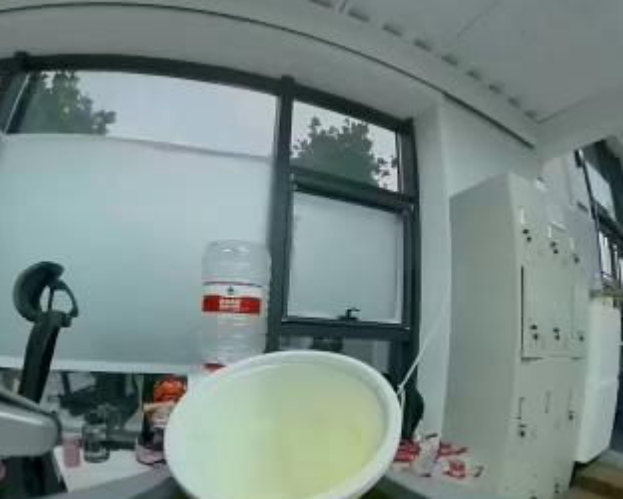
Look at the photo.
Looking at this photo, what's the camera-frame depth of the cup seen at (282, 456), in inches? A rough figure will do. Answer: around 4 in
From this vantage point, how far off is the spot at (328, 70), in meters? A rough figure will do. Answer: around 1.82 m
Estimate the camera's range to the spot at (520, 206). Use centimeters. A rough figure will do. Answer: around 134 cm
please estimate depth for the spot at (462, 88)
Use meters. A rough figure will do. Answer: around 2.01 m
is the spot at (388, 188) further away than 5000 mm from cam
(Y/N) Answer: N
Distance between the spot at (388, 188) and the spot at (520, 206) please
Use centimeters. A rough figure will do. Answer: around 88 cm
